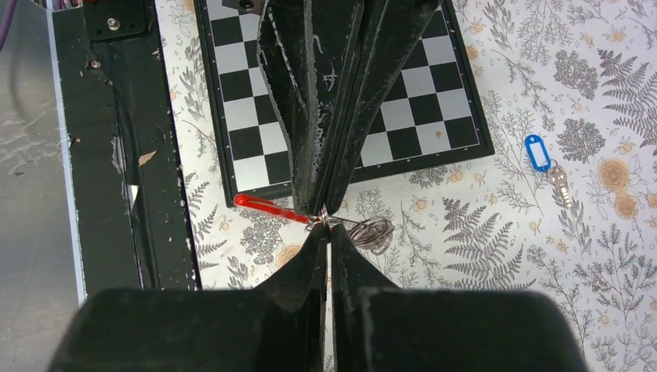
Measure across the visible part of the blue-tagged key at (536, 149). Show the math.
Physical size: about 5.0 cm
Endpoints: (530, 134), (545, 172)
Size in pixels = sqrt((545 - 530)^2 + (172 - 134)^2) = 41 px
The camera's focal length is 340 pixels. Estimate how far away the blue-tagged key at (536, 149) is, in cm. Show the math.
Distance = focal length * physical size / size in pixels = 340 * 5.0 / 41 = 41.5 cm
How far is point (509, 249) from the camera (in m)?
0.400
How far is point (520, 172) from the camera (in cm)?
41.4
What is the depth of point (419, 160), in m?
0.389
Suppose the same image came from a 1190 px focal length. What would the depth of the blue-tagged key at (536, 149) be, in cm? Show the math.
Distance = focal length * physical size / size in pixels = 1190 * 5.0 / 41 = 145.1 cm
